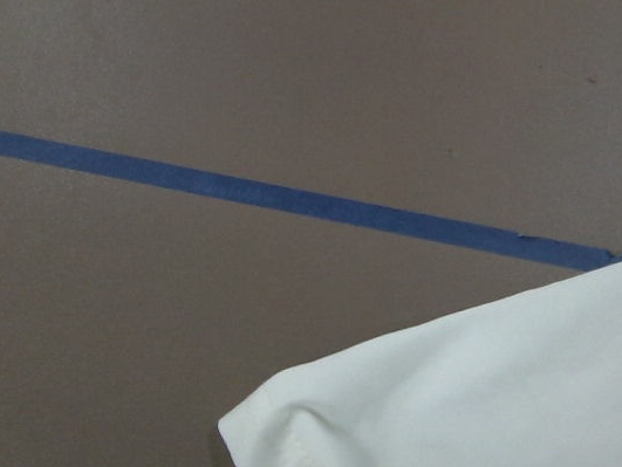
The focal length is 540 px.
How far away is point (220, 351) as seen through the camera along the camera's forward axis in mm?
175

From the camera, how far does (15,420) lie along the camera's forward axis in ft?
0.54

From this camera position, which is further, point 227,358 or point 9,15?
point 9,15

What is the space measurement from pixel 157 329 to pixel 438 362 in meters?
0.09

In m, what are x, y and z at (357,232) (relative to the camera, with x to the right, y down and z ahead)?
(0.017, 0.000, 0.193)

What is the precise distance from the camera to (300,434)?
0.517ft

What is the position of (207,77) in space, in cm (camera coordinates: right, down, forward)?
(-4.1, -6.3, 22.2)

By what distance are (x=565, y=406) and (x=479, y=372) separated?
27 millimetres

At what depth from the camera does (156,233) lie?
19.2cm

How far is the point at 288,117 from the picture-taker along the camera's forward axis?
214 millimetres

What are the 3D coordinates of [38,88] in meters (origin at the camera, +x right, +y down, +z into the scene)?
(-0.108, -0.058, 0.218)

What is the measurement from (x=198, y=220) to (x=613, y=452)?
0.500 feet

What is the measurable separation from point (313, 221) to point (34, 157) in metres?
0.11

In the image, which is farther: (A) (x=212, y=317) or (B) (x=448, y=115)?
(B) (x=448, y=115)

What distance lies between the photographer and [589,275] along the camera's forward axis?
0.19 meters

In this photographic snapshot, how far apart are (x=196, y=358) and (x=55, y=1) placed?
0.17 metres

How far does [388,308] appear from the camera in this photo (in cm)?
18.1

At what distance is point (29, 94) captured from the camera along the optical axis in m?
0.22

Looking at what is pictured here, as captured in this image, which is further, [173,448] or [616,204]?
[616,204]

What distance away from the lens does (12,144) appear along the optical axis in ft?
0.68

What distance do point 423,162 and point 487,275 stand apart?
49 mm

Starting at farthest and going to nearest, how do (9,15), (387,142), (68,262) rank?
(9,15), (387,142), (68,262)

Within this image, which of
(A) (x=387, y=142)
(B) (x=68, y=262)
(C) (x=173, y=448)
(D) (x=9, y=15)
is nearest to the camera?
(C) (x=173, y=448)
